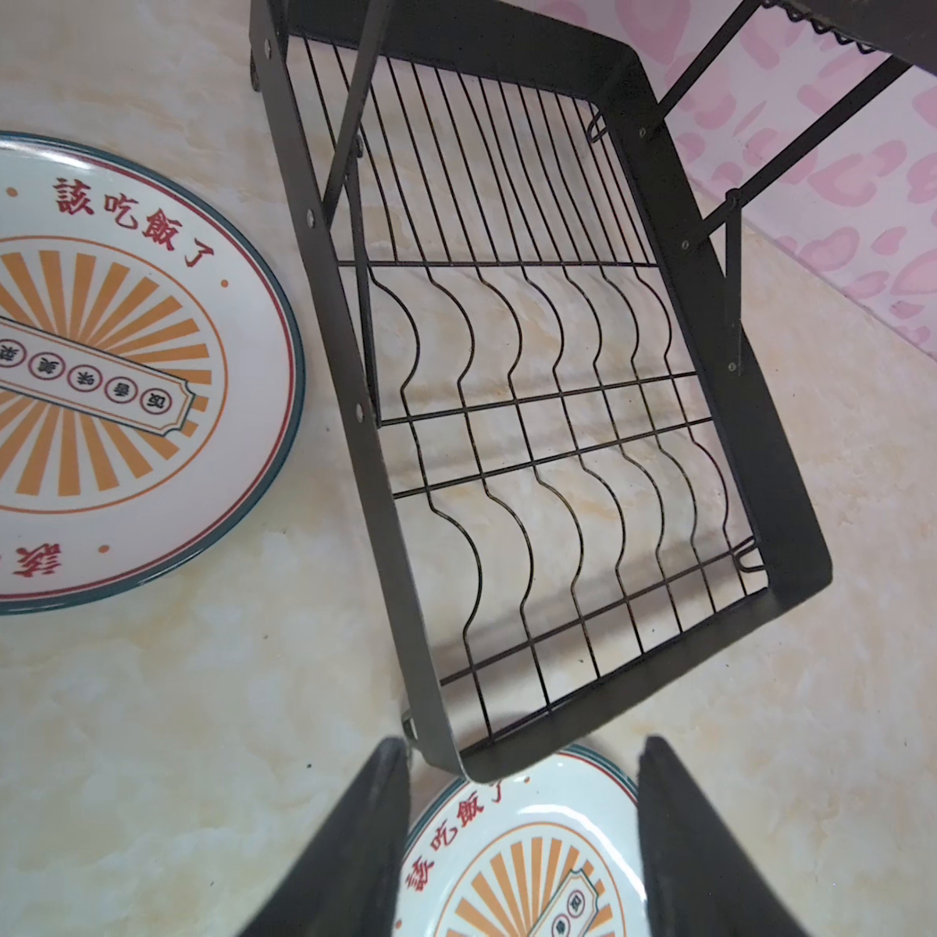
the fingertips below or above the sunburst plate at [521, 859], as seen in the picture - Above.
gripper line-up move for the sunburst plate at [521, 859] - Left 0 mm, down 207 mm.
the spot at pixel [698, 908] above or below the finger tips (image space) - Below.
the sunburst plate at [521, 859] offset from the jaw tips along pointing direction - 95 mm.
